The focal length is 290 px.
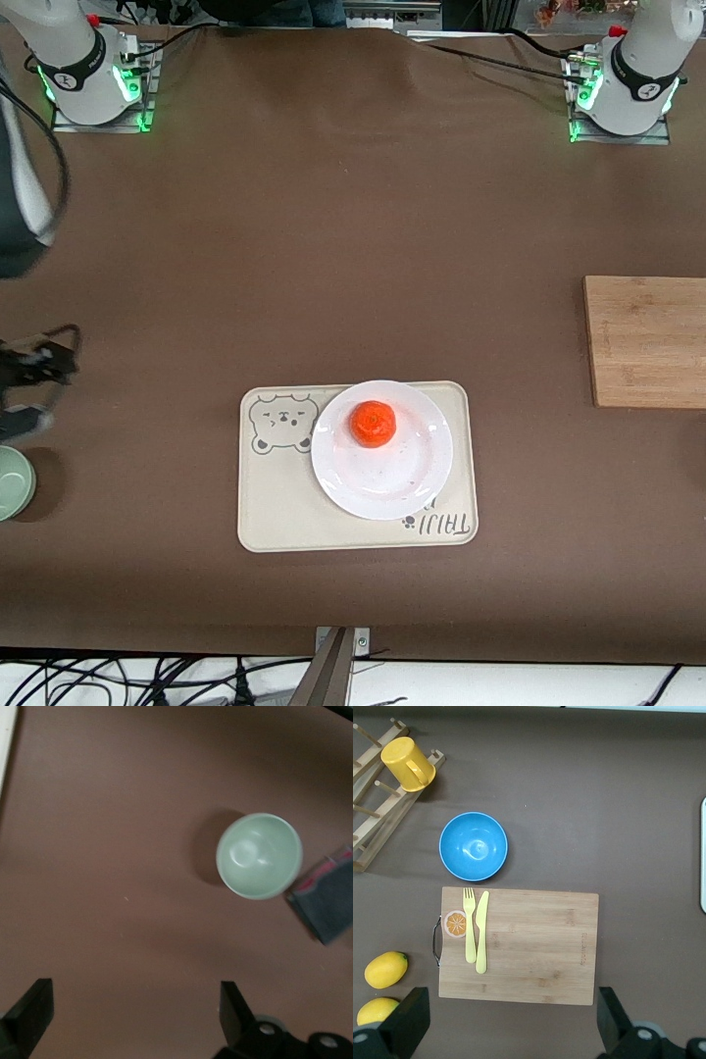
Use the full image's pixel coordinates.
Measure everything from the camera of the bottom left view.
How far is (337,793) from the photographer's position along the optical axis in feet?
1.489

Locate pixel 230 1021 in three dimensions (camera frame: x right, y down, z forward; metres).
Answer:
(0.024, 0.062, 0.128)

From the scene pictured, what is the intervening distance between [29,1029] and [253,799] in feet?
1.360

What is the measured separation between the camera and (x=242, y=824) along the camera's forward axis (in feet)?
1.327

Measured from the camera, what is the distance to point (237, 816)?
44.3 cm

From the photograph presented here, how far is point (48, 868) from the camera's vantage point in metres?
0.427

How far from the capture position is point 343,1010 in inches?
21.71

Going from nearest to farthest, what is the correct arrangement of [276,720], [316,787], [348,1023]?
[276,720], [316,787], [348,1023]

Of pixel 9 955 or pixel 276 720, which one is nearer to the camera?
pixel 276 720

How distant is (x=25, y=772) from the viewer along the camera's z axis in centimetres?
39.2

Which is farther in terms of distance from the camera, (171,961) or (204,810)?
(171,961)

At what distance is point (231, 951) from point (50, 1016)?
389 millimetres

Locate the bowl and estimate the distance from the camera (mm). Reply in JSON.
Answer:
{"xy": [259, 854], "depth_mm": 448}

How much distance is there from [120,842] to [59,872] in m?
0.106

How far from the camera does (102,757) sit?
1.314 ft

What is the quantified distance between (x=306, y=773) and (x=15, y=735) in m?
0.427

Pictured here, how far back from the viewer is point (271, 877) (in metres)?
0.441

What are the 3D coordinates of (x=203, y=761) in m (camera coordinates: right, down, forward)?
(0.039, -0.177, 0.419)
